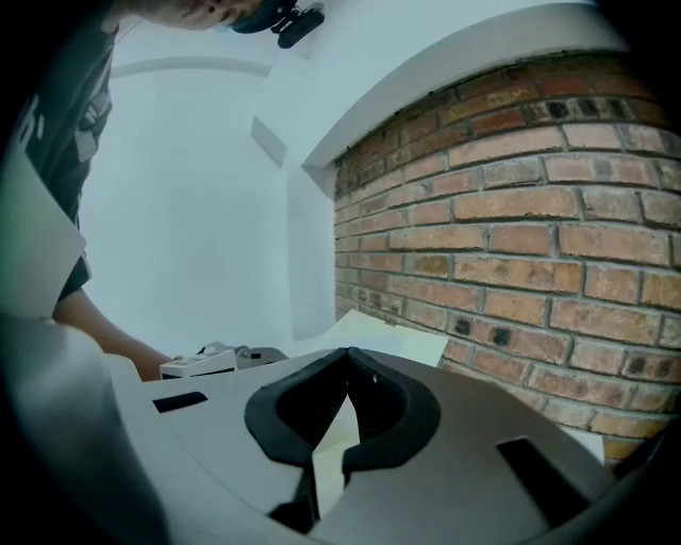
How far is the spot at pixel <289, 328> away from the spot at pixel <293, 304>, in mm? Just about 112 mm.
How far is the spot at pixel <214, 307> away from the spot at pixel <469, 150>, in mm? Just about 956 mm.
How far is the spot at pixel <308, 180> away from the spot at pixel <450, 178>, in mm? Just about 531 mm.
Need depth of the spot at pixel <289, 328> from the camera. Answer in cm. I'd say 64 cm.
